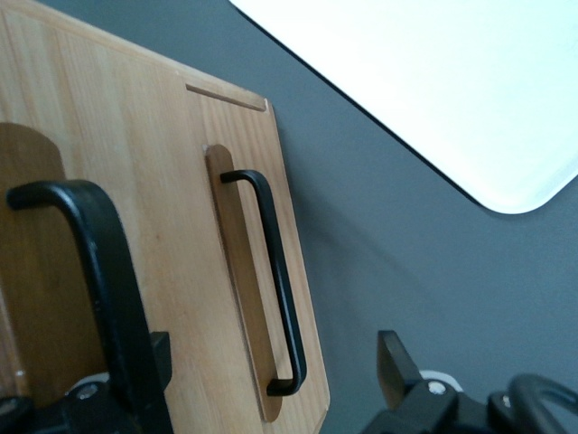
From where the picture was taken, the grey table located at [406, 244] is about 33.7 centimeters away.
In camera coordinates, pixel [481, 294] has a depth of 31.8 centimeters.
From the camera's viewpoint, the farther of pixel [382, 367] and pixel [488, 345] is pixel [488, 345].
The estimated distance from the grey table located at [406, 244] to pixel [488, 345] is 11.9 centimeters.
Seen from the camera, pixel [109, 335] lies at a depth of 11.0 centimeters.
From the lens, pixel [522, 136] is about 28.7 centimeters away.
